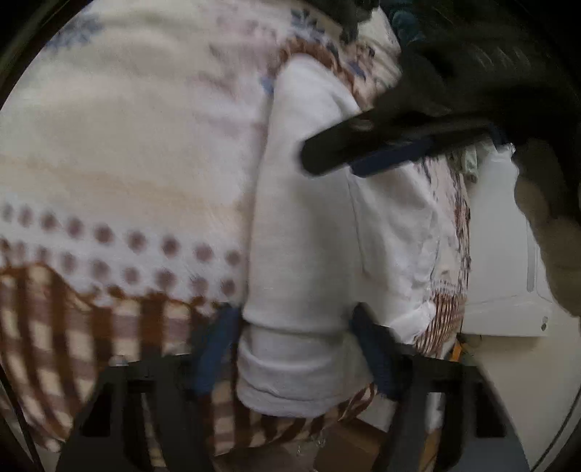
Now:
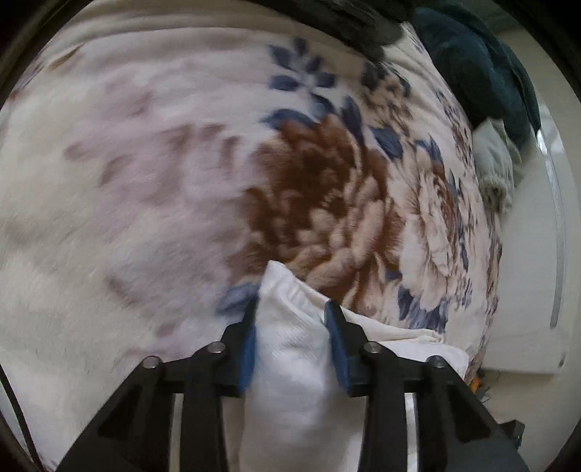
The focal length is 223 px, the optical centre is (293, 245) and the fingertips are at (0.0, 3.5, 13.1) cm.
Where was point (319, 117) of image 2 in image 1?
[314, 42]
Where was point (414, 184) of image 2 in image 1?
[374, 96]
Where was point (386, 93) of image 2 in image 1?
[356, 48]
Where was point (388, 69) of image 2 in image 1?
[359, 36]
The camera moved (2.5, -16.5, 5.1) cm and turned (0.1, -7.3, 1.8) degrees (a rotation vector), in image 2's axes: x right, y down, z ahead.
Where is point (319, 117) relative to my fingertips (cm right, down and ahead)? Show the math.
In image 1: (314, 42)
Lens distortion: too large to triangulate
Estimated depth ≈ 13.6 cm
Right of the camera ≈ 1.8 cm
Down from the camera ≈ -8.9 cm
Offset = (right, down, depth) - fingertips = (1.8, -8.9, 13.6) - (0.0, 3.5, 13.1) = (1.8, -12.4, 0.5) cm
Between the fingers? no
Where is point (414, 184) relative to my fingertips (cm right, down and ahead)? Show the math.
In image 1: (374, 96)
Lens distortion: too large to triangulate
Estimated depth ≈ 19.1 cm
Right of the camera ≈ 12.0 cm
Down from the camera ≈ -6.0 cm
Offset = (right, down, depth) - fingertips = (12.0, -6.0, 19.1) - (0.0, 3.5, 13.1) = (12.0, -9.5, 6.0) cm
Between the fingers? no
